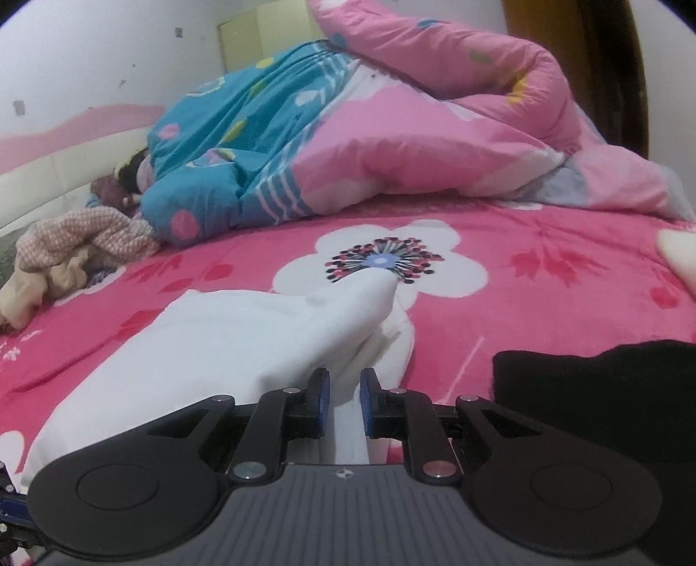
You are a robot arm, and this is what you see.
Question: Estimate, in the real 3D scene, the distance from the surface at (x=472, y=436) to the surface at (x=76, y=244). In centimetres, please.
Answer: 75.1

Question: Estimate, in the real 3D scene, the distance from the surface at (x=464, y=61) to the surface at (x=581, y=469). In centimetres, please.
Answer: 74.4

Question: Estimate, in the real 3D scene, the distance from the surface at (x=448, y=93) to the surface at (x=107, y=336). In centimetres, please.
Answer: 78.5

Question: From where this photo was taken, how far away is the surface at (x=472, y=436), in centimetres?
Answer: 7.0

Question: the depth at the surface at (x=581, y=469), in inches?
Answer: 1.8

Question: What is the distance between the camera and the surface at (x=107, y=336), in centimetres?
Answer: 31.2

